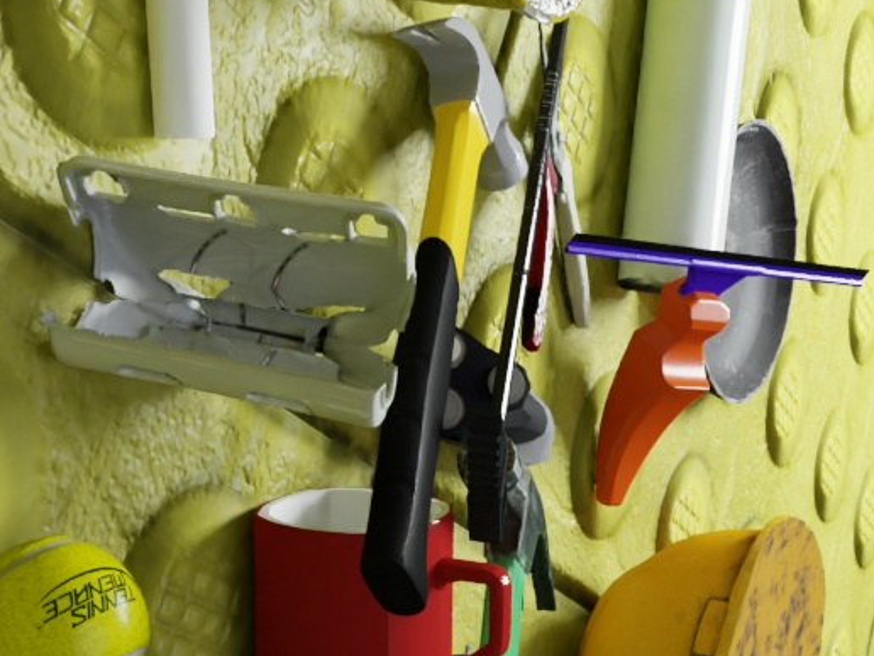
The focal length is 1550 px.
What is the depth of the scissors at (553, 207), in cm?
87.9
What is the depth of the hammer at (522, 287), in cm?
75.4
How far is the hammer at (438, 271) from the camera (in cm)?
68.1
